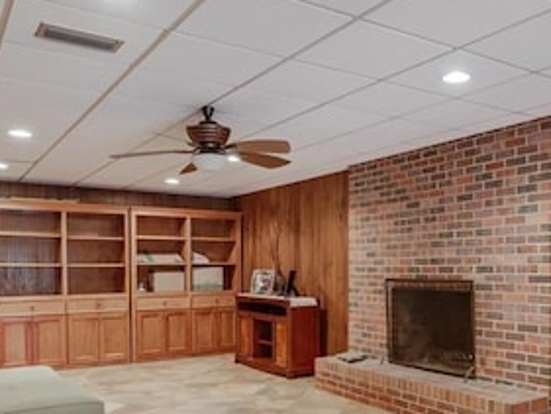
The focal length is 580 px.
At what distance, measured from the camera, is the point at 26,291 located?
8.08 meters

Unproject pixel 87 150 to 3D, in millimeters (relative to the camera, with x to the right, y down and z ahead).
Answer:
(-1676, -479, 5805)

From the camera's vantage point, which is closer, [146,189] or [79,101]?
[79,101]

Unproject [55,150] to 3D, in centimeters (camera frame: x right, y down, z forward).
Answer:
(-196, -48, 585)

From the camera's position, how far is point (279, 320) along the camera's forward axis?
21.9 ft

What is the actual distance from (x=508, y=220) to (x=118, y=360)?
546 centimetres

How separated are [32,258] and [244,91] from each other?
547cm

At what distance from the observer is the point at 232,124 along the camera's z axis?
464 centimetres

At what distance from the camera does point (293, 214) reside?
298 inches

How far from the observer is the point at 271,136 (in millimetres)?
4999

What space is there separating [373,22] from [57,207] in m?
6.03

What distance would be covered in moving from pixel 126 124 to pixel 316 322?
3166mm

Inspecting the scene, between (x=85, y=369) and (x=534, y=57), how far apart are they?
20.9ft

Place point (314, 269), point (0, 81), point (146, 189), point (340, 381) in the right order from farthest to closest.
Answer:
point (146, 189), point (314, 269), point (340, 381), point (0, 81)

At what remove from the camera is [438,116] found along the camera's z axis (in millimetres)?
4220

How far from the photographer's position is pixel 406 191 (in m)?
5.50

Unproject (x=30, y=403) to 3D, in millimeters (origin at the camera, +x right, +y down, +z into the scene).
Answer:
(-1377, 1141, 3457)

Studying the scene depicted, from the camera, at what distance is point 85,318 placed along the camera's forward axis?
770 centimetres

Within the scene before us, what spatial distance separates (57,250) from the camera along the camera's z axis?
27.0ft

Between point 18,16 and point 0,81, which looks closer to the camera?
point 18,16

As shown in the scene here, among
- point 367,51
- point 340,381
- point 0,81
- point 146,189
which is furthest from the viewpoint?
point 146,189

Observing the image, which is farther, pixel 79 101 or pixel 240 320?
pixel 240 320

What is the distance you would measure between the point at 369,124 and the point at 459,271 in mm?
1468
